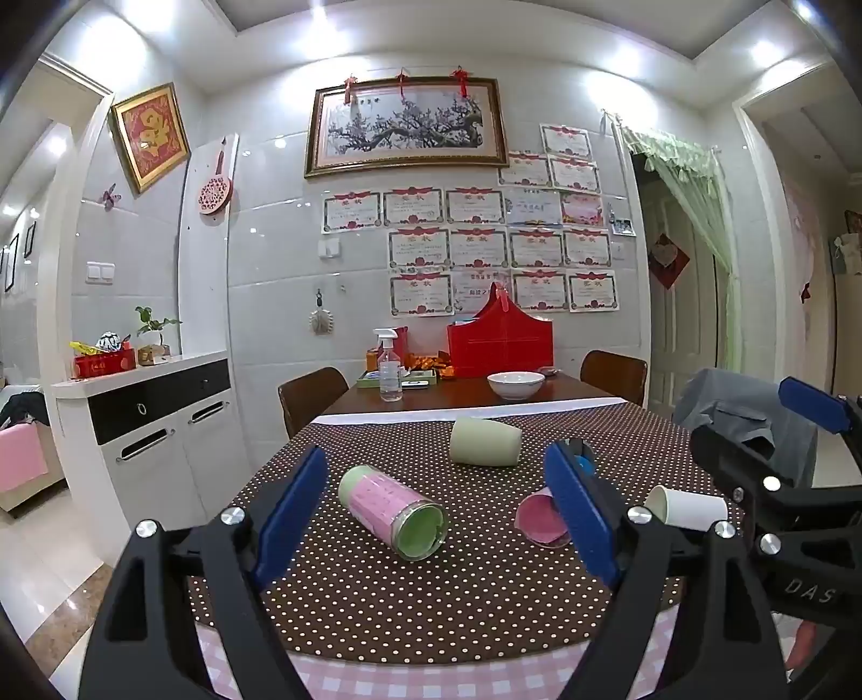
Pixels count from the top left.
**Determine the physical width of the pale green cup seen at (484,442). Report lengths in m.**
0.075 metres

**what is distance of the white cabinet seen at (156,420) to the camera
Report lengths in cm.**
87.9 centimetres

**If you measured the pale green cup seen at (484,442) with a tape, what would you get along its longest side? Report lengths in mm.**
112 millimetres

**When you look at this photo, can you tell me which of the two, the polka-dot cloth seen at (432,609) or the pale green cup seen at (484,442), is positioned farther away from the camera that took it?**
the pale green cup

